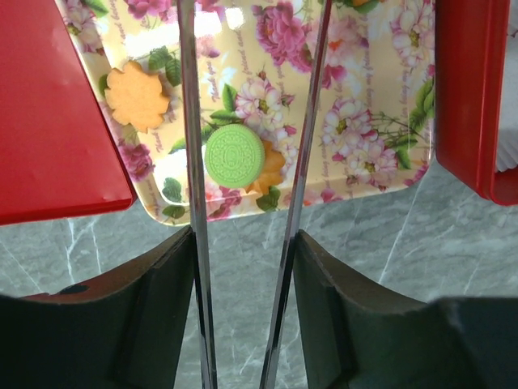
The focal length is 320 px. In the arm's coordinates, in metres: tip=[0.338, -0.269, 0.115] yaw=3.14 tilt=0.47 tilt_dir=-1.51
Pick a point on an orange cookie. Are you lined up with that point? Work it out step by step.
Orange cookie: at (269, 169)
Where the gripper would land: (253, 180)
Gap right in the picture ≈ 0.011 m
Gap up in the picture ≈ 0.003 m
Picture right, in the arm's axes = (cos(yaw), sin(yaw)) = (cos(3.14), sin(3.14)) = (-1.000, 0.002)
Picture up, in the arm's axes = (-sin(yaw), cos(yaw)) = (-0.002, -1.000)
Move = gap right × picture right + gap up × picture up = 0.011 × (-1.000, 0.002) + 0.003 × (-0.002, -1.000) = (-0.011, -0.003) m
New position = tip + move = (0.338, -0.269) + (-0.011, -0.003) = (0.327, -0.272) m
Length of the move = √((-0.011)² + (-0.003)²) = 0.011 m
Lined up (within 0.02 m)? 0.011 < 0.02, so yes
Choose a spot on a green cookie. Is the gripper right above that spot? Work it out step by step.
Green cookie: at (234, 156)
Where the gripper would land: (253, 180)
Gap right in the picture ≈ -0.014 m
Gap up in the picture ≈ 0.014 m
Picture right, in the arm's axes = (cos(yaw), sin(yaw)) = (cos(3.14), sin(3.14)) = (-1.000, 0.002)
Picture up, in the arm's axes = (-sin(yaw), cos(yaw)) = (-0.002, -1.000)
Move = gap right × picture right + gap up × picture up = -0.014 × (-1.000, 0.002) + 0.014 × (-0.002, -1.000) = (0.014, -0.014) m
New position = tip + move = (0.338, -0.269) + (0.014, -0.014) = (0.352, -0.283) m
Length of the move = √(0.014² + (-0.014)²) = 0.01980 m
Lined up (within 0.02 m)? 0.01980 < 0.02, so yes
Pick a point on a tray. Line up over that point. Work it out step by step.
Tray: at (364, 162)
Where the gripper would land: (253, 180)
Gap right in the picture ≈ 0.080 m
Gap up in the picture ≈ 0.007 m
Picture right, in the arm's axes = (cos(yaw), sin(yaw)) = (cos(3.14), sin(3.14)) = (-1.000, 0.002)
Picture up, in the arm's axes = (-sin(yaw), cos(yaw)) = (-0.002, -1.000)
Move = gap right × picture right + gap up × picture up = 0.080 × (-1.000, 0.002) + 0.007 × (-0.002, -1.000) = (-0.080, -0.007) m
New position = tip + move = (0.338, -0.269) + (-0.080, -0.007) = (0.258, -0.276) m
Length of the move = √((-0.080)² + (-0.007)²) = 0.080 m
Lined up to begin with (within 0.02 m)? 0.080 ≥ 0.02, so no
